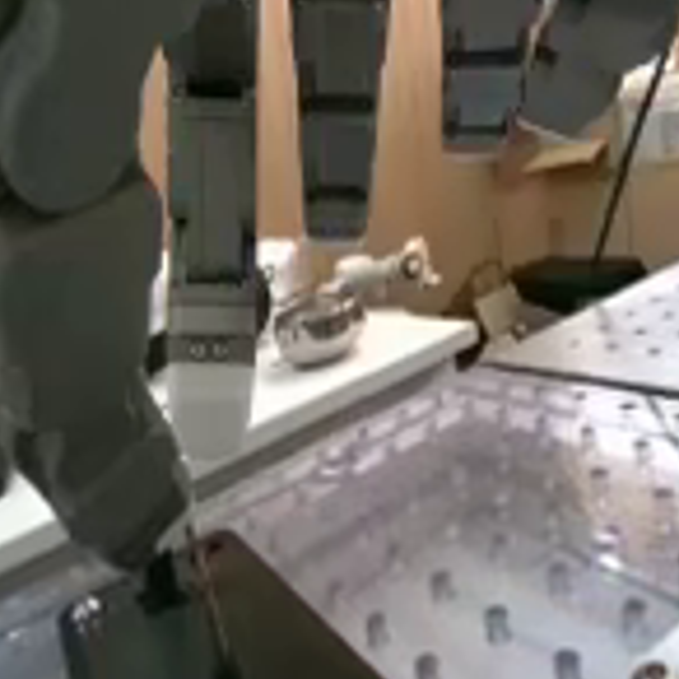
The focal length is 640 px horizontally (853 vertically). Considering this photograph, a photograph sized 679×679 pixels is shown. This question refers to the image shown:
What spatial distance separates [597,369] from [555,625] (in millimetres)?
185

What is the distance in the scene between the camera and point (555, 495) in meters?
0.236

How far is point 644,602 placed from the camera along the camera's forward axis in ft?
0.573

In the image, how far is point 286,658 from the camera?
6.83 inches

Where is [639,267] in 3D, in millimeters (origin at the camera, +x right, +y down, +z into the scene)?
(1065, -192, 2336)

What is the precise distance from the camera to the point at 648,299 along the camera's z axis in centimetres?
42.7

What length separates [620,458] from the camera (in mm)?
249

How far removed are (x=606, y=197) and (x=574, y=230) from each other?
0.202 meters

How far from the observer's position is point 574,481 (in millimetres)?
242

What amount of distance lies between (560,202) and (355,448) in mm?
3038

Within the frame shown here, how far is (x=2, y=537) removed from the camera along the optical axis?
0.528 meters

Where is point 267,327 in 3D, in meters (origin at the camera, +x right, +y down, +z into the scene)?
(-0.113, -0.013, 0.986)

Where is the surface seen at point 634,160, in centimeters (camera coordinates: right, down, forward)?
(126.1, -57.7, 281.9)

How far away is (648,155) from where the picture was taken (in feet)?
9.111

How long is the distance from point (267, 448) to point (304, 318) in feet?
0.539

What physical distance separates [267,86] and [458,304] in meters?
1.306

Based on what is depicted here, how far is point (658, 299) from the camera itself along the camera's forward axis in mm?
422

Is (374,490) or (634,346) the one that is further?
(634,346)

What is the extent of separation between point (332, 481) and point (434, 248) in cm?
309.8

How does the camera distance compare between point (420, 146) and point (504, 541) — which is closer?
point (504, 541)

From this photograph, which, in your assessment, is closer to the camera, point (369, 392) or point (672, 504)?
point (672, 504)

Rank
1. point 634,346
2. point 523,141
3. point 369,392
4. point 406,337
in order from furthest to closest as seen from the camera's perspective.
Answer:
point 523,141 > point 406,337 > point 369,392 > point 634,346

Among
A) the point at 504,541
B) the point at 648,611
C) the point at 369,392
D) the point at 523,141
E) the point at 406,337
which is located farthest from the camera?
the point at 523,141
